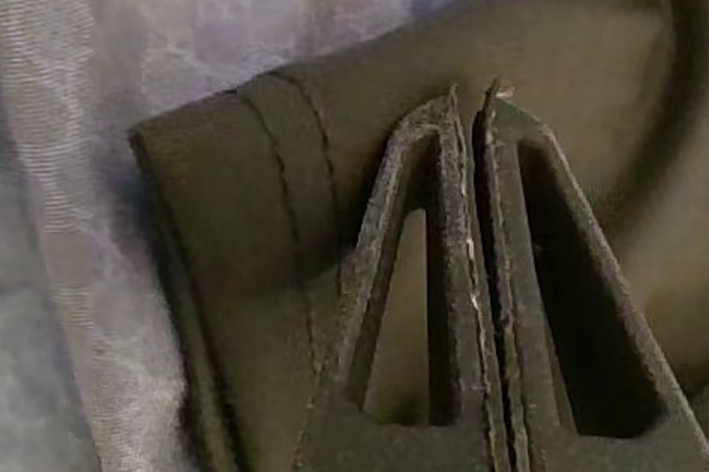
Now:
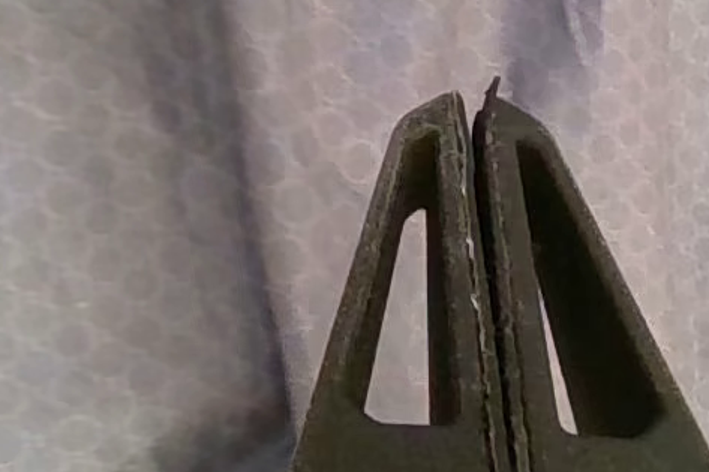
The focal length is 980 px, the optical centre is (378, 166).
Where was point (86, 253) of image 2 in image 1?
out of view
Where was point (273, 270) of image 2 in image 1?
[118, 350]
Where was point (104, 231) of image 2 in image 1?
out of view
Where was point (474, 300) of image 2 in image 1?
on the gripper
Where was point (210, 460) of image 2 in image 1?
out of view
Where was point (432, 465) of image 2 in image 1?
on the gripper
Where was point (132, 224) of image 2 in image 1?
out of view
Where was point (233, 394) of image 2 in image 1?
out of view
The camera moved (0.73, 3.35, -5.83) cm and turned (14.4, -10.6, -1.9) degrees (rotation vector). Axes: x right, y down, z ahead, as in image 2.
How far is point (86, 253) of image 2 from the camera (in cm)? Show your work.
Same point in image 1: out of view, so can't triangulate
Estimated depth ≈ 17.8 cm
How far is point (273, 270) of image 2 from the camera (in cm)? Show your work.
Same point in image 1: (118, 350)
Lens distortion: small
Corrected for the turn = (118, 350) rotated by (-14.4, 10.6, 1.9) degrees = (282, 607)
Shift in y = 607 - 270 = 337 px
Pixels from centre = 607 - 166 = 441 px
Depth = (focal length × move down - pixels from centre × move ahead) / shift = (980 × 3.35 - 441 × (-5.83)) / 337 = (3283 - (-2571.03)) / 337 = 5854.03 / 337 = 17.4 cm
